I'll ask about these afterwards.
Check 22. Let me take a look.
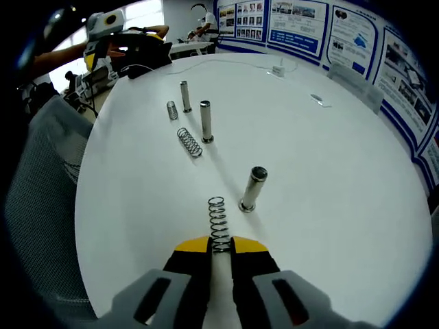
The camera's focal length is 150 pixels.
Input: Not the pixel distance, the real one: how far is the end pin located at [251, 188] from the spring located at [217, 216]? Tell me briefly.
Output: Roughly 49 millimeters.
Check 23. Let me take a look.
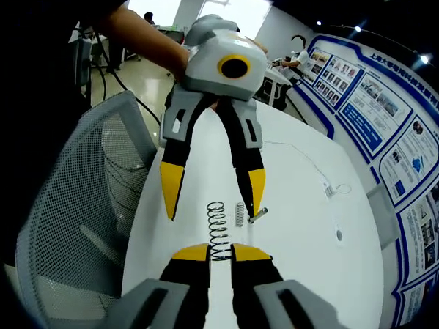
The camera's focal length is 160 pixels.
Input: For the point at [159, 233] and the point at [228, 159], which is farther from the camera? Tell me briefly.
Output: Farther: the point at [228, 159]
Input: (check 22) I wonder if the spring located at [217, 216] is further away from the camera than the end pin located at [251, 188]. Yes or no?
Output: yes
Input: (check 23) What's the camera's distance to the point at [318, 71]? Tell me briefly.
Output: Depth: 2680 millimeters.
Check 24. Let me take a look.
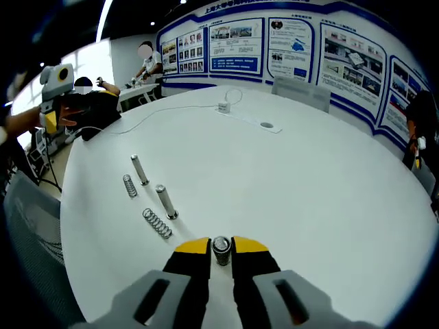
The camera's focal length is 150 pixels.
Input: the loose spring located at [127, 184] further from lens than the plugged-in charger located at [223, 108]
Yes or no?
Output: no
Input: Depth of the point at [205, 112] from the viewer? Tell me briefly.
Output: The point at [205, 112] sits about 500 millimeters away.
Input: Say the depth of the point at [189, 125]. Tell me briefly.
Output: The camera is 414 millimeters from the point at [189, 125].
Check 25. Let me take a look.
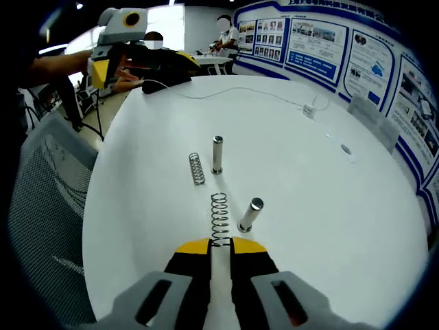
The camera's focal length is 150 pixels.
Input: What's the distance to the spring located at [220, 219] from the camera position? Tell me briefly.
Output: The depth is 164 millimeters.
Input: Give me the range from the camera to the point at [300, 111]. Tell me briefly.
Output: 409 millimeters from the camera.
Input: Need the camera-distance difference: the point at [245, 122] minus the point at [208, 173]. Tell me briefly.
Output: by 104 millimeters
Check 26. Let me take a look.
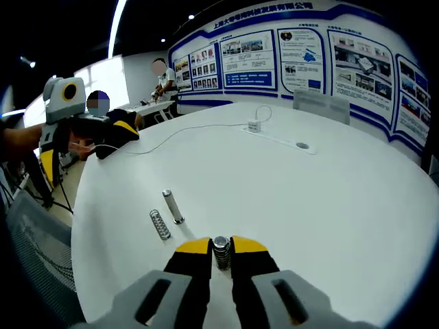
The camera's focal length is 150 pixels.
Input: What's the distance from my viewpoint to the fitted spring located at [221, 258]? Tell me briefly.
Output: About 114 millimeters from the camera.
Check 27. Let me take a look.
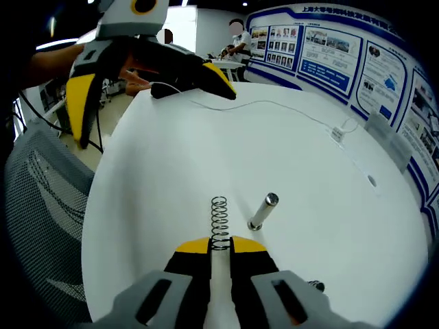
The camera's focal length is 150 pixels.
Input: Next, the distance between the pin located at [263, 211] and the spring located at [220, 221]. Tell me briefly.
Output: About 55 millimeters apart.
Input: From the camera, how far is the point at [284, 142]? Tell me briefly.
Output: 277 millimeters, roughly.
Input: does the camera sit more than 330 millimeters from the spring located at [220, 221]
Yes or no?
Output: no
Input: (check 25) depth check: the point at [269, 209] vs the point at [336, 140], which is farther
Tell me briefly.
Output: The point at [336, 140] is the more distant one.
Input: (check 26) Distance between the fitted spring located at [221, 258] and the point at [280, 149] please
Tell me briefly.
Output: ~312 millimeters
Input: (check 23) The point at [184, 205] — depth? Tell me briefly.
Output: Around 288 millimeters.
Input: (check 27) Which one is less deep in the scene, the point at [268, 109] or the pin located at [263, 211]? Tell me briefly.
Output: The pin located at [263, 211] sits closer.
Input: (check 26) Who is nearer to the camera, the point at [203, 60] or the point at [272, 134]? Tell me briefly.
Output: Should be the point at [272, 134].
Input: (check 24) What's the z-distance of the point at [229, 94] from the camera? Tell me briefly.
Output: 763 millimeters.
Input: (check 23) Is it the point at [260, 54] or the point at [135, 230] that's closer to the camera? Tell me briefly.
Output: The point at [260, 54], by the look of it.
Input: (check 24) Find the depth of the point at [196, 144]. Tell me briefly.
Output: Close to 327 millimeters.
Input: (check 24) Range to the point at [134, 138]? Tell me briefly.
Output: 363 millimeters, roughly.
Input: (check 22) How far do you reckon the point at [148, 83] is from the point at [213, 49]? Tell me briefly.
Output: Around 2327 millimeters, point to point.
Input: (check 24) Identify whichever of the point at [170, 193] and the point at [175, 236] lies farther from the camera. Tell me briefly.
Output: The point at [170, 193] is the more distant one.
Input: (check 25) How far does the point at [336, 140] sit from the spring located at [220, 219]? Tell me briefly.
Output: roughly 388 millimeters
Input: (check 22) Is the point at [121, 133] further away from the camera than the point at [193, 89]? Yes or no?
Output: no
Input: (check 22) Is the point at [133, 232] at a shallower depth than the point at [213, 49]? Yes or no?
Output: yes
